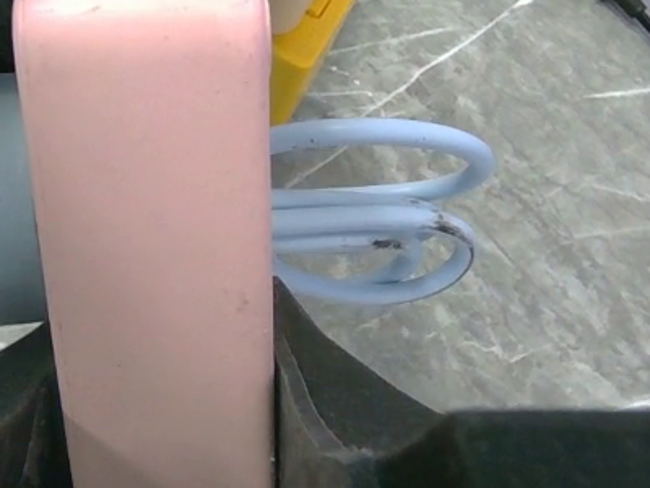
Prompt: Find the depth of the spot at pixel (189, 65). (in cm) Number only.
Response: 7.2

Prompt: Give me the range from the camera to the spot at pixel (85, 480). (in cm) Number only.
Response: 8.9

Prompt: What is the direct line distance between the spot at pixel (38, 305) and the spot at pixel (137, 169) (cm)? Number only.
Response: 2.6

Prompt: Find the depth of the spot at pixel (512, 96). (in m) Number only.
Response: 0.374

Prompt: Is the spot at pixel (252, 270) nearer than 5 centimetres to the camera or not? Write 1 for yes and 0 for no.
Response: 0

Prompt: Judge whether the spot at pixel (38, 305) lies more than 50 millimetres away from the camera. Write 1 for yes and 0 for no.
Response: 1

